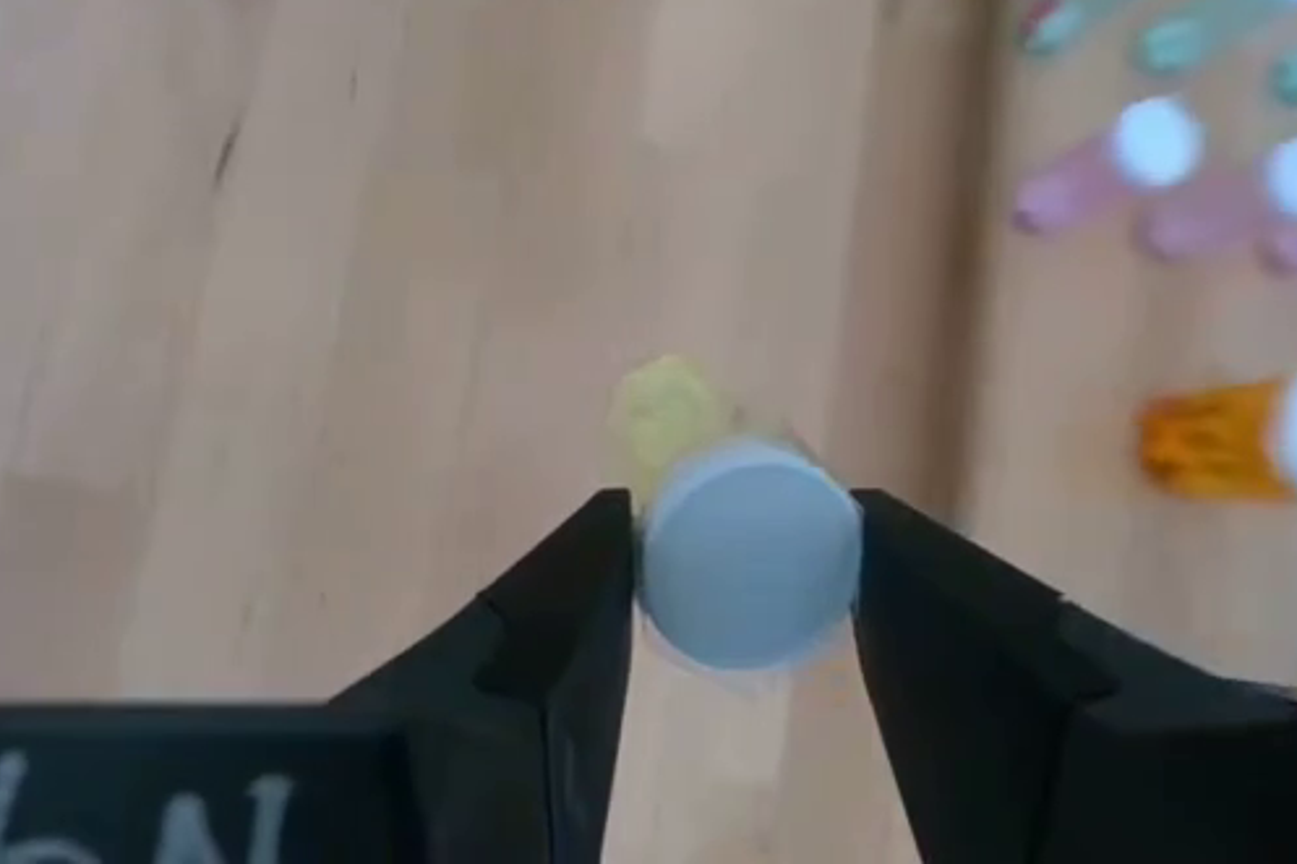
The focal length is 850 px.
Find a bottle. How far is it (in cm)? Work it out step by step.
Position in the image: (1290, 434)
Edge pixels: (1280, 379), (1280, 499)
Span in the image = 499 − 379 = 120 px
Real span ≈ 3.7 cm
Depth = focal length × real span / span in the image = 850 × 3.7 / 120 = 26.2 cm
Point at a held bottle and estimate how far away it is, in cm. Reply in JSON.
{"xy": [739, 552], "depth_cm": 9.1}
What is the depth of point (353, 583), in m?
0.296
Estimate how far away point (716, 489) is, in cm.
9.0
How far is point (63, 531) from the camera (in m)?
0.280
